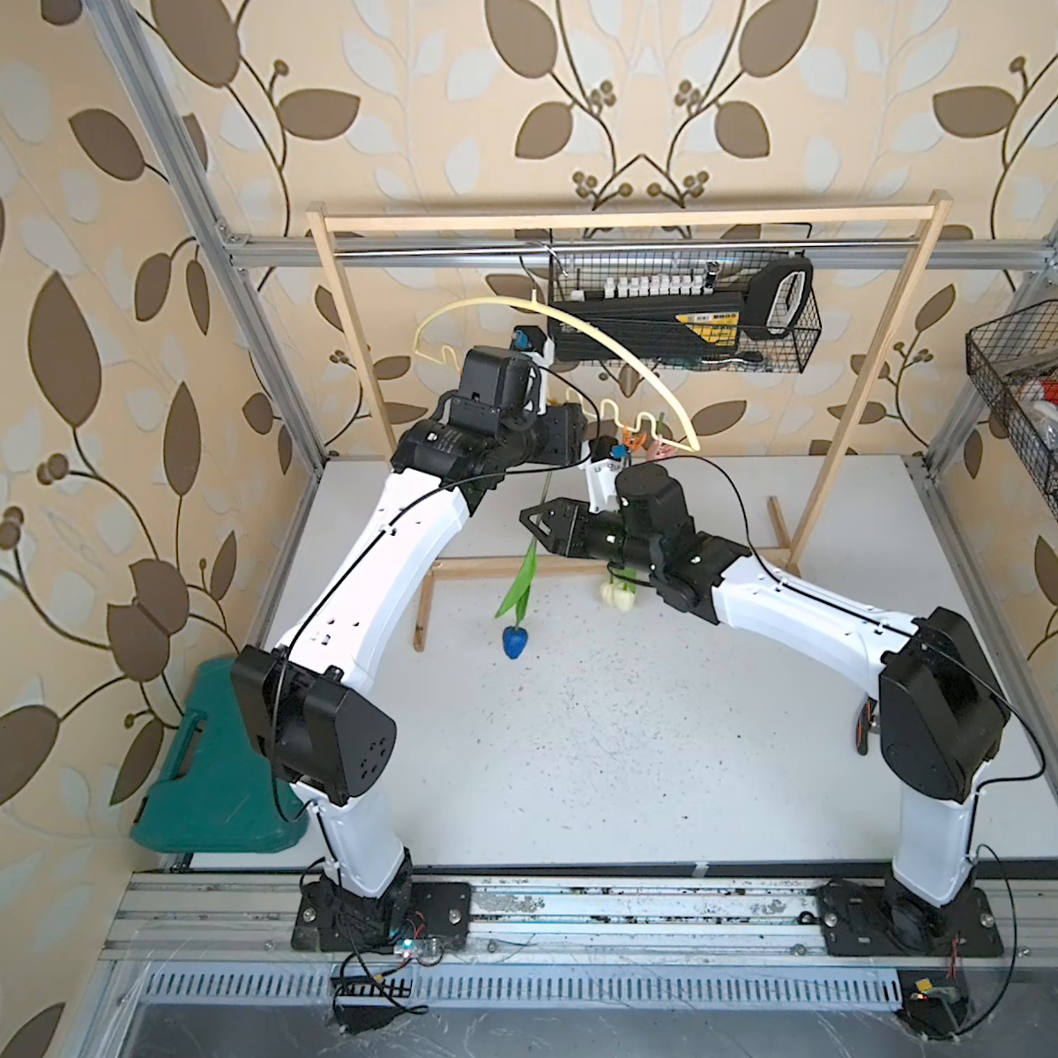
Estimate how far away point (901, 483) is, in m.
1.209
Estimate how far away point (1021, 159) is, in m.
0.847
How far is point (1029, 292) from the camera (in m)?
0.969
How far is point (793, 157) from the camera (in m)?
0.850
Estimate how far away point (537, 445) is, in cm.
68.2
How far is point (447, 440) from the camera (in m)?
0.556
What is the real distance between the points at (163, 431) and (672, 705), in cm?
77.6
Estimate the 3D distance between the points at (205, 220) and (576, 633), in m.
0.781
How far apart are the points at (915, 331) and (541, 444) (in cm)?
71.6
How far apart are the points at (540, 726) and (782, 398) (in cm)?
69.9
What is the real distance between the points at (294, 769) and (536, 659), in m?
0.489
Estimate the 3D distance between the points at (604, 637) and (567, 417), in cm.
41.6
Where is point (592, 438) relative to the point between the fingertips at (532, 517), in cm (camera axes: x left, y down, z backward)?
-7.6, -9.4, 4.7
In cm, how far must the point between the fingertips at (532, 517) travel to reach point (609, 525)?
13.3
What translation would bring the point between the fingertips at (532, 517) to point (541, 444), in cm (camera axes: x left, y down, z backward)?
-2.2, -7.6, 13.3
